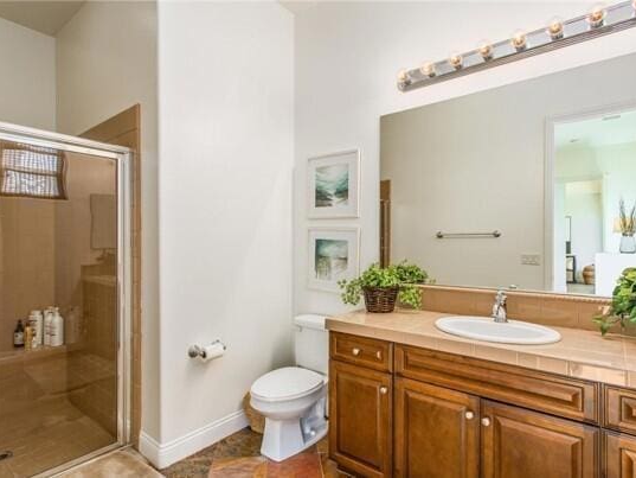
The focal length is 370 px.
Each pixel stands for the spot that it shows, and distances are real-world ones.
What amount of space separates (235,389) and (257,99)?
197 centimetres

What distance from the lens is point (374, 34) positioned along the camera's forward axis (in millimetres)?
2372

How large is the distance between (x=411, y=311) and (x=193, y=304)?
1.27m

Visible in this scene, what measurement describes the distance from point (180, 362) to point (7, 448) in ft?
3.66

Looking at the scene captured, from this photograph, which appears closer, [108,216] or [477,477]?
[477,477]

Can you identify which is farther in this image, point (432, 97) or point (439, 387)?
point (432, 97)

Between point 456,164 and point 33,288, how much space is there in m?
2.81

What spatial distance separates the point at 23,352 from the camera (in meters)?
2.39

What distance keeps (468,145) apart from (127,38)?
217 centimetres

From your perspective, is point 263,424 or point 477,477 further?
point 263,424

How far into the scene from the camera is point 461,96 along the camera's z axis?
6.71 feet

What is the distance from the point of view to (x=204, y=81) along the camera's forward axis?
2.23 m

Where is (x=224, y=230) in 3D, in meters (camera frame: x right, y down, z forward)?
(-0.60, -0.05, 2.33)

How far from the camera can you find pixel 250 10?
8.26 ft

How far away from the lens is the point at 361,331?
1783 mm

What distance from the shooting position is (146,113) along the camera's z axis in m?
2.10

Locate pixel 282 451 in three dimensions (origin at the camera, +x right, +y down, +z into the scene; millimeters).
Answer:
(-202, 1205, 2078)

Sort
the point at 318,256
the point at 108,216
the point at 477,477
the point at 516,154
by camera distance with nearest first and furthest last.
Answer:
1. the point at 477,477
2. the point at 516,154
3. the point at 108,216
4. the point at 318,256

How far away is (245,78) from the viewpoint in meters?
2.49

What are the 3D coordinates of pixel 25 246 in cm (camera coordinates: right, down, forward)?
(-194, 5, 243)

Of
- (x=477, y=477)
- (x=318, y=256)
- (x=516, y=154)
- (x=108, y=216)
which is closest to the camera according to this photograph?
(x=477, y=477)

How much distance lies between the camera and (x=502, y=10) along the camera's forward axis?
191 centimetres

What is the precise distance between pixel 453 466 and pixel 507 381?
446 millimetres
